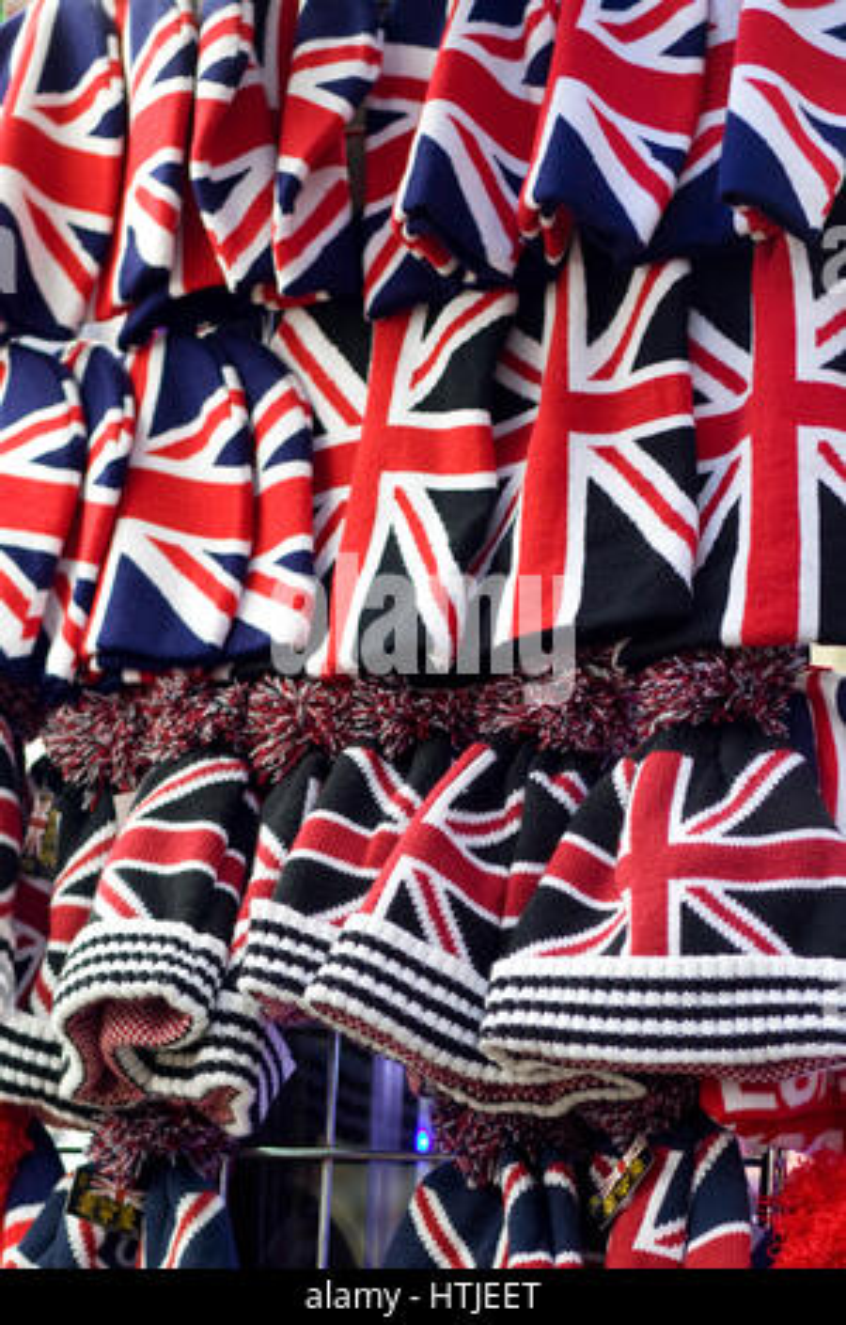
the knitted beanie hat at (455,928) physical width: 0.20 m.
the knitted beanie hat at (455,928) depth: 1.56 m.
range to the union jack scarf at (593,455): 1.62 m.
